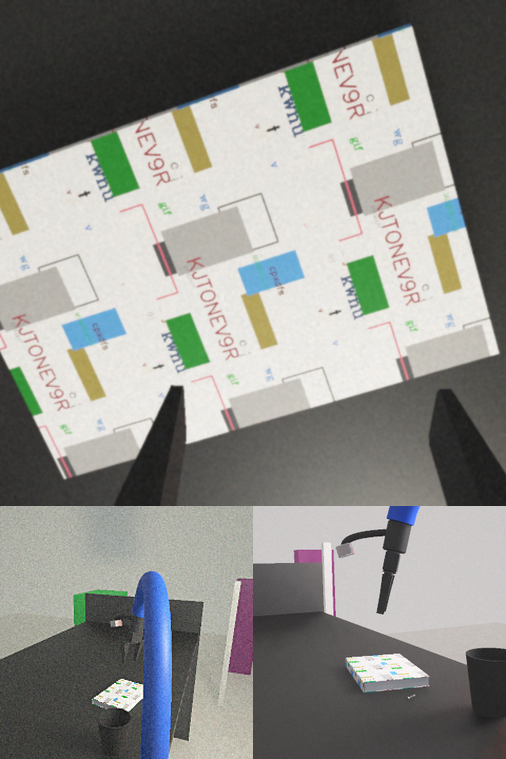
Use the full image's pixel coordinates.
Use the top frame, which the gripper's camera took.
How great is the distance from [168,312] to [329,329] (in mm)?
63

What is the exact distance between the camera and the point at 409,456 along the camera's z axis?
277 mm

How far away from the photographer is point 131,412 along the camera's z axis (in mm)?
256

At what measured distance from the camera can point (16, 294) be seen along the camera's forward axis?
24.5cm

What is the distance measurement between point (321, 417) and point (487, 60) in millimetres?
163

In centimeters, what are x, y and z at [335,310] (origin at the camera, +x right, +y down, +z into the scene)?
(3.2, 2.2, 23.8)

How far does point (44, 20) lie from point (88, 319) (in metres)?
0.114

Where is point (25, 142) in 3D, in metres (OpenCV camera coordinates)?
(-0.090, -0.044, 0.248)

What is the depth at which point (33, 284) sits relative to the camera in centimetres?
24.3

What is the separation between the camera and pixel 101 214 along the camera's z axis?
23.3 centimetres

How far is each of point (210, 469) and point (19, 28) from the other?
20.2cm

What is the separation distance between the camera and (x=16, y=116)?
0.245 metres

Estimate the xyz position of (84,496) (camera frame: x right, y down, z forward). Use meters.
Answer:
(-0.079, 0.115, 0.293)

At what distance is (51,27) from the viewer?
23.5cm

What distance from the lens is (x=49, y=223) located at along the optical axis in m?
0.236

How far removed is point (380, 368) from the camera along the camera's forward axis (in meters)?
0.244

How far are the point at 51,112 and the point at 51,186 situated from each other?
0.109 ft
